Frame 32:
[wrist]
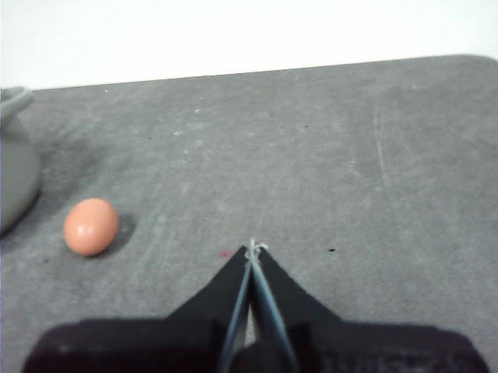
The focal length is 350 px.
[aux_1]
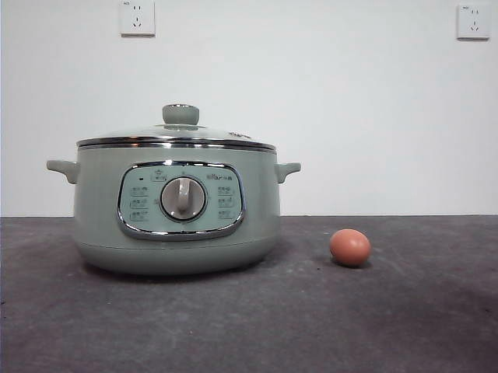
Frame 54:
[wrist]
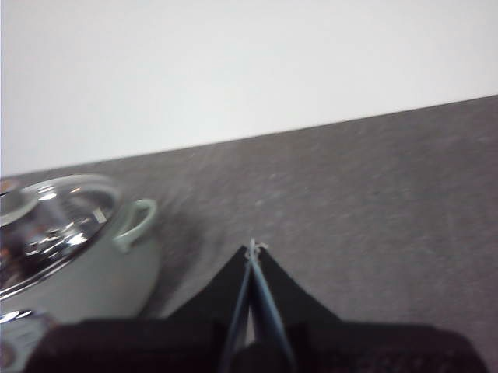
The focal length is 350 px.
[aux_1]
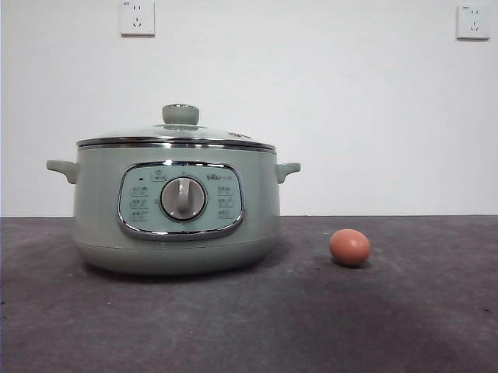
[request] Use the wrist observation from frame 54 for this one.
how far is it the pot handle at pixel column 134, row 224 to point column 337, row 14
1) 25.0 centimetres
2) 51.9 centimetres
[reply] 2
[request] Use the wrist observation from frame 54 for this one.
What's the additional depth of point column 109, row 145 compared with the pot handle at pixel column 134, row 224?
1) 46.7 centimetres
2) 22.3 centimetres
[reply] 1
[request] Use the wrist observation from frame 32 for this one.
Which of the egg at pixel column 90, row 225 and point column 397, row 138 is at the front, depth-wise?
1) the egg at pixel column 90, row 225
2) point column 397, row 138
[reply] 1
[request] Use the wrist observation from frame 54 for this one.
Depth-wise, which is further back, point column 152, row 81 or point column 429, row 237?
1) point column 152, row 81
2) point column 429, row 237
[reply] 1
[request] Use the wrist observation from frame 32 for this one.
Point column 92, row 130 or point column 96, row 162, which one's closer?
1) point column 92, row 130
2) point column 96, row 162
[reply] 2
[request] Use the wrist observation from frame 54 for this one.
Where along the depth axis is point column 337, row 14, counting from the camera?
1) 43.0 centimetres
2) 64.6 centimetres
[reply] 2
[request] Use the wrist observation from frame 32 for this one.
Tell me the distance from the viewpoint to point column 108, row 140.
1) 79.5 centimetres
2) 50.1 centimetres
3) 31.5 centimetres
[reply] 2
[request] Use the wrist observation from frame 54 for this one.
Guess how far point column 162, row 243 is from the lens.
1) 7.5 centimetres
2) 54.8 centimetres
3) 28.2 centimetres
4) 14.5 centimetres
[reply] 2
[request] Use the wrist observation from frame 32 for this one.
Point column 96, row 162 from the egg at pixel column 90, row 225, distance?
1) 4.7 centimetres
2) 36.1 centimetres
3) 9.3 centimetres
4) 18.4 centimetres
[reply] 4
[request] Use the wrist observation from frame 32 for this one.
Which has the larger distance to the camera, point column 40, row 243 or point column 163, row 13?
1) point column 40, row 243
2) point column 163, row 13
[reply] 2
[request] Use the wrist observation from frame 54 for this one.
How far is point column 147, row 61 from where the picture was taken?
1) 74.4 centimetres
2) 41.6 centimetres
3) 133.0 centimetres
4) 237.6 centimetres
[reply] 1
